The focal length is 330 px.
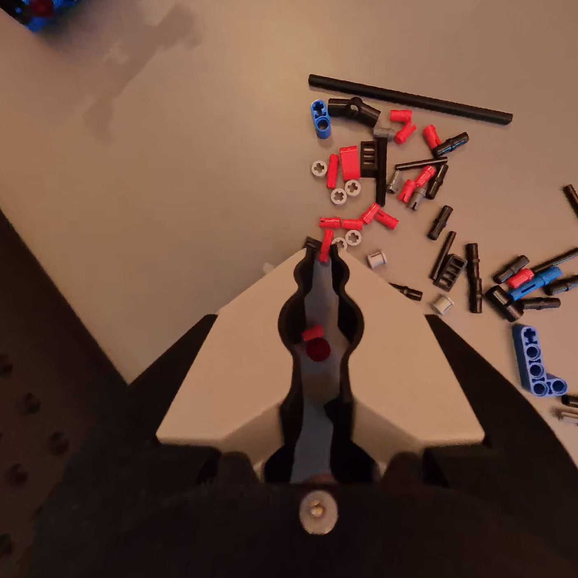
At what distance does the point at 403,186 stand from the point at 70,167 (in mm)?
167

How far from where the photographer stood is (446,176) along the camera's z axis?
147 millimetres

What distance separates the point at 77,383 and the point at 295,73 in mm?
177

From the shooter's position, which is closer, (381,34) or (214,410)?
(214,410)

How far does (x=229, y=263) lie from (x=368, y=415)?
0.114m

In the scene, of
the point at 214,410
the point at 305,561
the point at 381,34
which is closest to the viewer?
the point at 305,561

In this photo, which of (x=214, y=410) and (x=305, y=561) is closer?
(x=305, y=561)

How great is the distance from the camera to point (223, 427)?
0.220 ft

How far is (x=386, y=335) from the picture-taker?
0.280 feet

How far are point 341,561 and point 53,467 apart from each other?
0.532ft

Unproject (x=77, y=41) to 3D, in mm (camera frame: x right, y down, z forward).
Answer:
(-106, -126, 179)

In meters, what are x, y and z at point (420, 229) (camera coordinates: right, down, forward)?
(0.062, -0.028, 0.150)

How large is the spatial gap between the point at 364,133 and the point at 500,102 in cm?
6.4

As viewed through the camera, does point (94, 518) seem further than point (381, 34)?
No

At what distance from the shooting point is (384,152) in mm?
148

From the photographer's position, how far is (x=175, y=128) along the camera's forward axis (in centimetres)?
17.0

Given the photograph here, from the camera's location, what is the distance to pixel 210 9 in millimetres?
167

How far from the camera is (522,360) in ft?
0.449

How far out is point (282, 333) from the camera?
0.293 feet

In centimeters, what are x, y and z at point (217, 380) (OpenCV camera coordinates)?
(-1.6, 2.0, 7.7)

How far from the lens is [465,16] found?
0.145 metres

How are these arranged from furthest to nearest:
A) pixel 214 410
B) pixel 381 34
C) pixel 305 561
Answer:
1. pixel 381 34
2. pixel 214 410
3. pixel 305 561

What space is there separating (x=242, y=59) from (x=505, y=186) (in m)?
0.140
